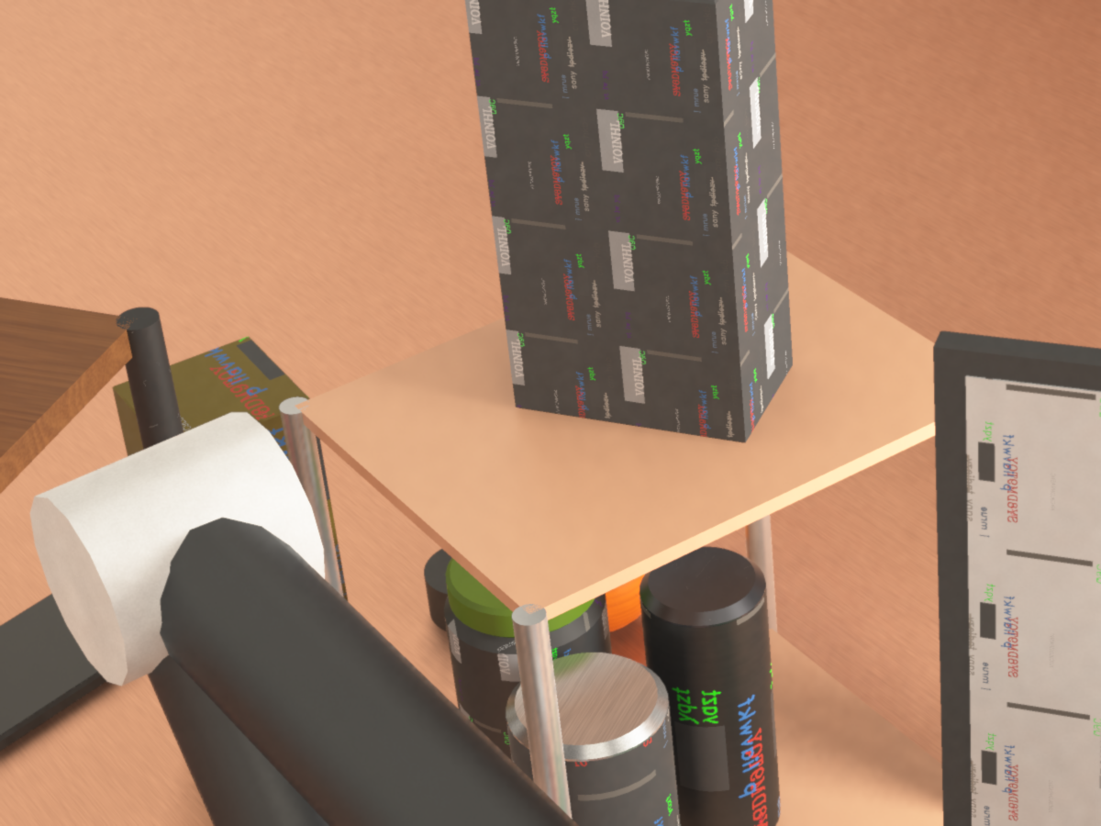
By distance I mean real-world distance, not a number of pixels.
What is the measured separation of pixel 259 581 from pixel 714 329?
0.888ft

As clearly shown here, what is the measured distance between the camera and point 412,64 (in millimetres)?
1877

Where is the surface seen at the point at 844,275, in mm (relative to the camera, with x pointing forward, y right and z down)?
(1588, 173, -81)

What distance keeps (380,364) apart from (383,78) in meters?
0.369

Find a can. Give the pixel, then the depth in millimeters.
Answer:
[716, 685], 1126 millimeters

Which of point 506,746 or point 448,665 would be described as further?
point 448,665

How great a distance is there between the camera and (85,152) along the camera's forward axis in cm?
181.4

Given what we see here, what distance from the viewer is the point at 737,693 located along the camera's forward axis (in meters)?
1.131

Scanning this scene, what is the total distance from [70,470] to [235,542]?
69.3cm

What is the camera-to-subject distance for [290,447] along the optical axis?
1105 mm

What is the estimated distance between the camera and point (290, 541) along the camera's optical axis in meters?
0.843

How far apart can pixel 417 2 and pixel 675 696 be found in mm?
938

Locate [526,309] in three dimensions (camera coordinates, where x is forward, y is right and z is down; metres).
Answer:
(1.052, -0.009, -0.040)

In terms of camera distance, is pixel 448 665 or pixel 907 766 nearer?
pixel 907 766

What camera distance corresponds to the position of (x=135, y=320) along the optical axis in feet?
3.298

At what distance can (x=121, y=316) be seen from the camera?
39.72 inches

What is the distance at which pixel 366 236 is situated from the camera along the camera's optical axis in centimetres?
168.2

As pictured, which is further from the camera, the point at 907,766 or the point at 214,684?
the point at 907,766
